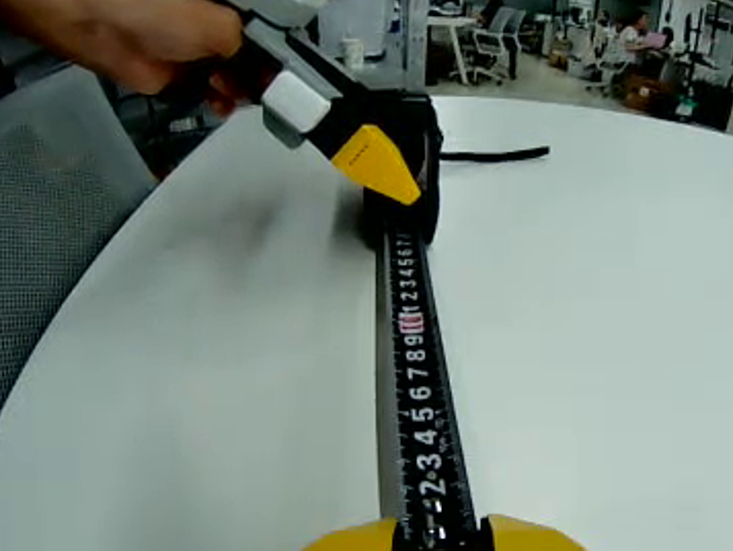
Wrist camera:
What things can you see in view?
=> I can see a white table, a black tape measure, a hand holding a grey and black tool with a yellow tip, a black strap, a grey mesh chair, yellow gripper fingers, and office chairs, a desk and people in the background.
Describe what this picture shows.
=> A black measuring tape with white numbers is stretched across a white table towards the yellow fingers at the bottom, while a hand holds a grey and black tool with a yellow tip at its far end, with an office in the background.
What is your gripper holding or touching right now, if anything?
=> My gripper's yellow fingers are at the near end of a black measuring tape and seem to be gripping it.
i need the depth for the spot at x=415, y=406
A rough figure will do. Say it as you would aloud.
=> fifteen centimetres
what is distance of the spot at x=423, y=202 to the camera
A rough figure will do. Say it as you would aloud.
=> twenty-four centimetres
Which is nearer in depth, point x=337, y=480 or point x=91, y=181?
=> point x=337, y=480
